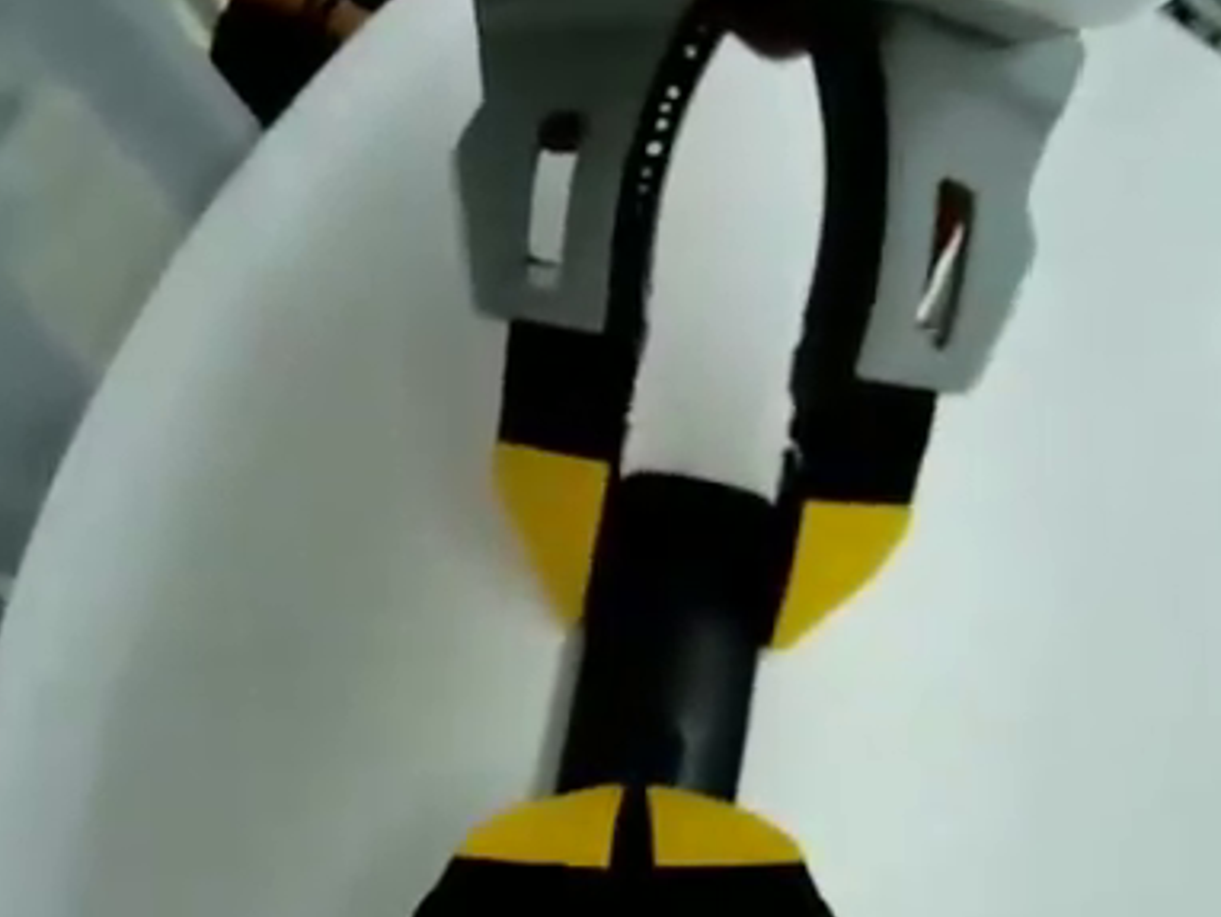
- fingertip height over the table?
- 1.7 cm
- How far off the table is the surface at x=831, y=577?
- 3.4 cm
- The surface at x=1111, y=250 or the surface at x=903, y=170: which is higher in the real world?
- The surface at x=903, y=170
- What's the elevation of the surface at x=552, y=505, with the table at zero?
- 3.9 cm
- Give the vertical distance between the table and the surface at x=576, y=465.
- 4.7 cm
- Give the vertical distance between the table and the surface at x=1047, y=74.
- 11.4 cm
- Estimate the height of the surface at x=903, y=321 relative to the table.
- 7.6 cm
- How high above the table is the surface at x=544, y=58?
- 9.9 cm
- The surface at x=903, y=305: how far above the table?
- 7.8 cm
